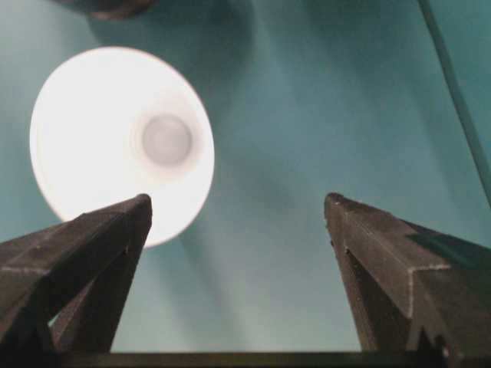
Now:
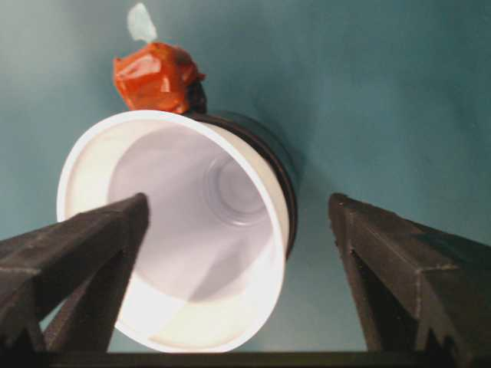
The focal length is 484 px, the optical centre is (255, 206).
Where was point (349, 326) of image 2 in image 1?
[236, 89]
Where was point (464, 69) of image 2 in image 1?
out of view
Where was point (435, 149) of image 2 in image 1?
out of view
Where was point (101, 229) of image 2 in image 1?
on the gripper
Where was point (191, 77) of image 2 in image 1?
out of view
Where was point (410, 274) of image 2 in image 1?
on the gripper
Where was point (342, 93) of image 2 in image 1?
out of view
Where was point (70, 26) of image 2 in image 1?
out of view
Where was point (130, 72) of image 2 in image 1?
out of view
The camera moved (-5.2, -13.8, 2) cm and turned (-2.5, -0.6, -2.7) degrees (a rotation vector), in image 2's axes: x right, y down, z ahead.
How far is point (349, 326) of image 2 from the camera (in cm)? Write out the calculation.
Match in image 1: (236, 89)
Lens distortion: small
With the camera's turn undone = (236, 89) rotated by (2.5, 0.6, 2.7) degrees = (247, 66)
Shift in y = 66 - 326 = -260 px
Pixels from centre = 66 - 206 = -140 px
Depth = (focal length * move down - pixels from centre * move ahead) / shift = (484 * (-13.8) - (-140) * 2) / (-260) = (-6679.2 - (-280)) / (-260) = -6399.2 / (-260) = 24.6 cm
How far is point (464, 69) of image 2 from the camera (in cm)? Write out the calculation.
Match in image 1: out of view, so can't triangulate
Depth: about 21.0 cm
